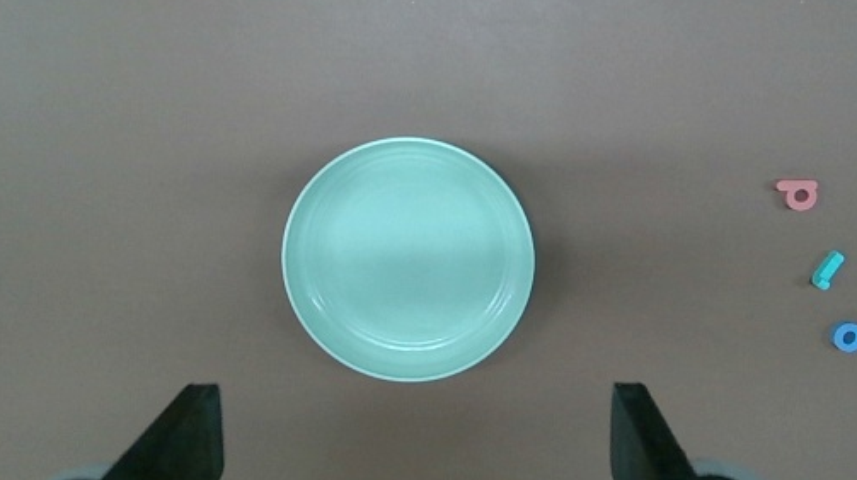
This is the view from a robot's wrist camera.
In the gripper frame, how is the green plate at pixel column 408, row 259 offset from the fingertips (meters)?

Move 0.033 m left, 0.061 m down and 0.372 m forward.

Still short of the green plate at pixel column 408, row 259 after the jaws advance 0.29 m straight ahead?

Yes

